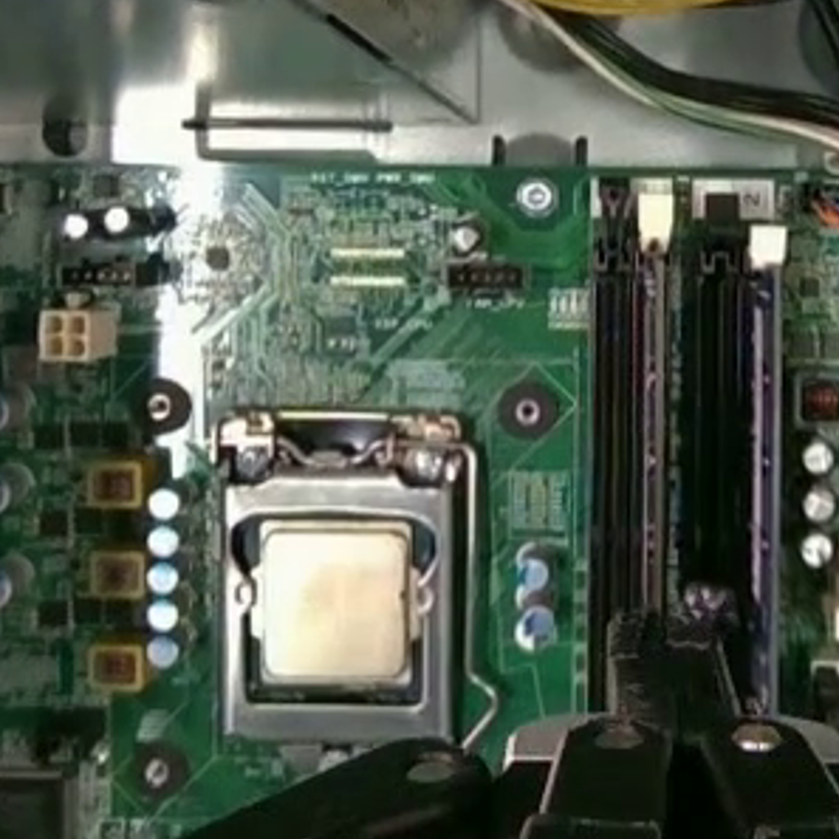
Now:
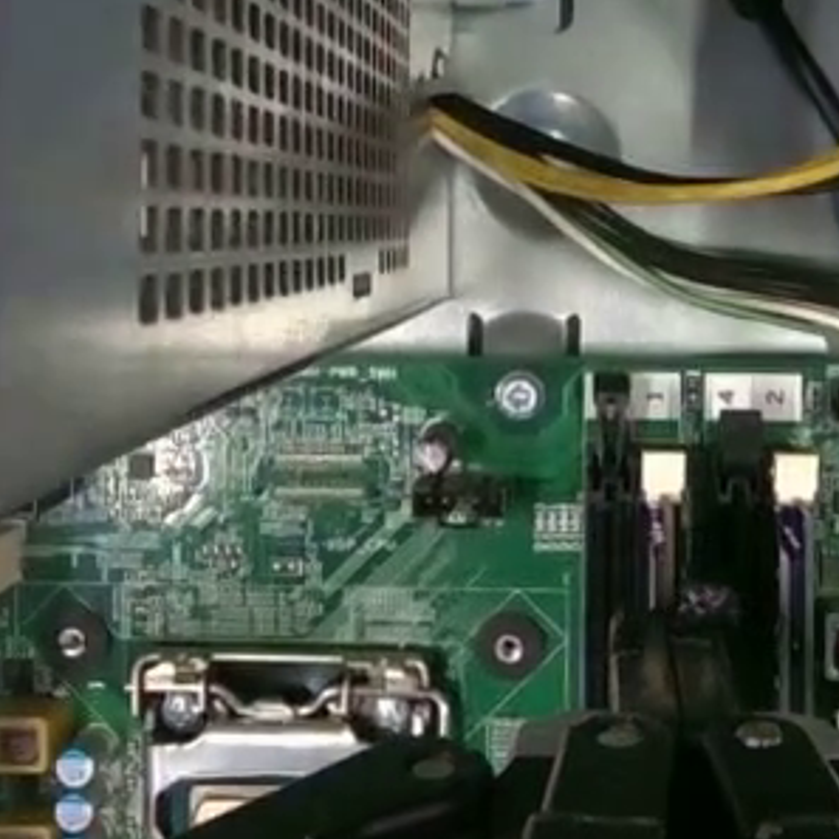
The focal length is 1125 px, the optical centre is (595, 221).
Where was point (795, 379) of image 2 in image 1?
[768, 184]
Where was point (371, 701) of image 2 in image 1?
[412, 452]
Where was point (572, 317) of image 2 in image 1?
[580, 138]
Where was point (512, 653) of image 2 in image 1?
[530, 416]
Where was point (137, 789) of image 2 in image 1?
[213, 530]
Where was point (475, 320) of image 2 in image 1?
[498, 140]
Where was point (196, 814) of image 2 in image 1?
[265, 546]
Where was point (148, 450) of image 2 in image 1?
[225, 246]
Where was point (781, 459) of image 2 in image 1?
[756, 230]
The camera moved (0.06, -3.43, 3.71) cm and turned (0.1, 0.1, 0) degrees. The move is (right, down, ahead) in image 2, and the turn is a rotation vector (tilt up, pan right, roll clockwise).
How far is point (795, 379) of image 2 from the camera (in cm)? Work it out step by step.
Match in image 1: (768, 184)
Lens distortion: small
Corrected for the turn = (768, 184) rotated by (-0.1, -0.1, 0) degrees = (766, 186)
Parallax in y = 186 − 379 = -193 px
Pixels from centre = 186 − 221 = -35 px
Depth = (focal length × move down − pixels from centre × move ahead) ÷ parallax = (1125 × (-3.43) − (-35) × 3.71) ÷ (-193) = (-3858.75 − (-129.85)) ÷ (-193) = -3728.9 ÷ (-193) = 19.3 cm
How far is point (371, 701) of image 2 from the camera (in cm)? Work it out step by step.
Match in image 1: (412, 452)
Lens distortion: small
Corrected for the turn = (412, 452) rotated by (-0.1, -0.1, 0) degrees = (410, 454)
Parallax in y = 454 − 701 = -247 px
Pixels from centre = 454 − 221 = 233 px
Depth = (focal length × move down − pixels from centre × move ahead) ÷ parallax = (1125 × (-3.43) − 233 × 3.71) ÷ (-247) = (-3858.75 − 864.43) ÷ (-247) = -4723.18 ÷ (-247) = 19.1 cm
